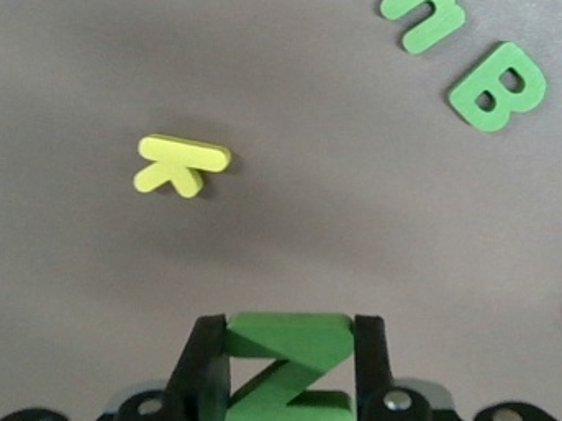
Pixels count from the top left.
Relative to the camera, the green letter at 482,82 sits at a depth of 22.4 centimetres.
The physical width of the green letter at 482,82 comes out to 3.1 centimetres.
